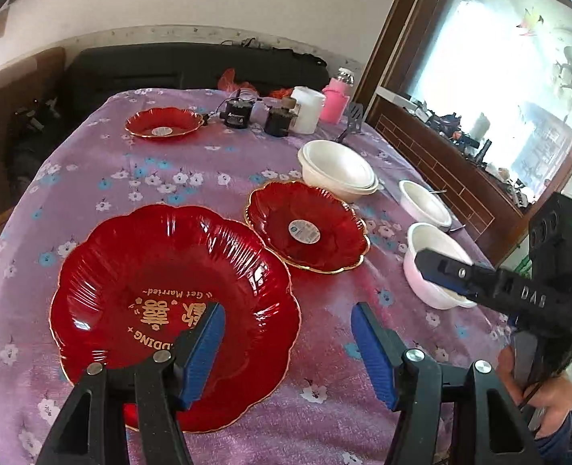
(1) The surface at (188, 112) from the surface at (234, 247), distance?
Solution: 389 millimetres or so.
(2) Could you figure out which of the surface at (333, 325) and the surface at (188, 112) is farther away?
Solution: The surface at (188, 112), I'd say.
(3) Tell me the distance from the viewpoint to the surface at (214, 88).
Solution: About 1276 millimetres.
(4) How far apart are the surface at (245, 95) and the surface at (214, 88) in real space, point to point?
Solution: Roughly 1010 millimetres in a straight line.
